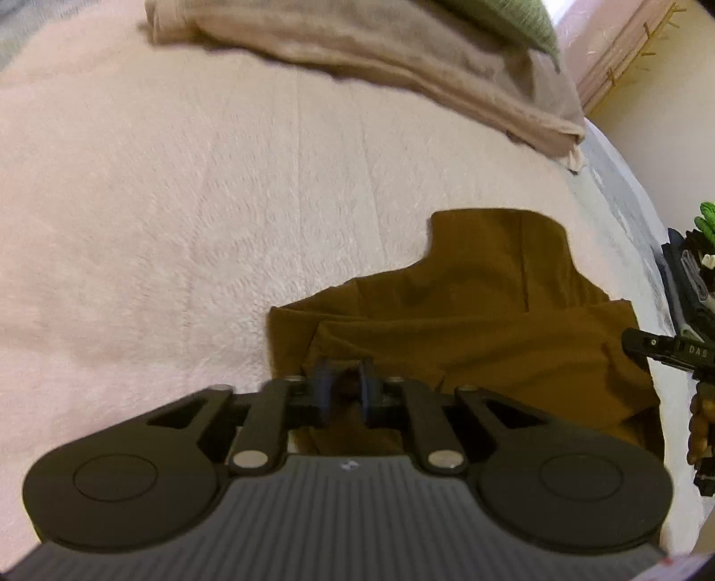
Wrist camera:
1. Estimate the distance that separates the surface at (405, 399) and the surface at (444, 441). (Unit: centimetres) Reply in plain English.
The 3D distance between the surface at (405, 399) and the surface at (444, 441) comes to 2.7 centimetres.
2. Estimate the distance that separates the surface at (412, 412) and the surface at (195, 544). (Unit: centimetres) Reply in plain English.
The 3D distance between the surface at (412, 412) and the surface at (195, 544) comes to 6.1 centimetres.
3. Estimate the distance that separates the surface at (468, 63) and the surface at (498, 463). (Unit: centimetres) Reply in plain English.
The 3D distance between the surface at (468, 63) and the surface at (498, 463) comes to 48.6 centimetres.
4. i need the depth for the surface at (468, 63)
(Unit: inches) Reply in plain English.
From the lens, the surface at (468, 63) is about 14.3 inches away.
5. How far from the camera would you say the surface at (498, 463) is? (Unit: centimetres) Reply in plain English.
The surface at (498, 463) appears at a camera distance of 5.7 centimetres.
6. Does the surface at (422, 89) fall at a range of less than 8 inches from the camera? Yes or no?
no
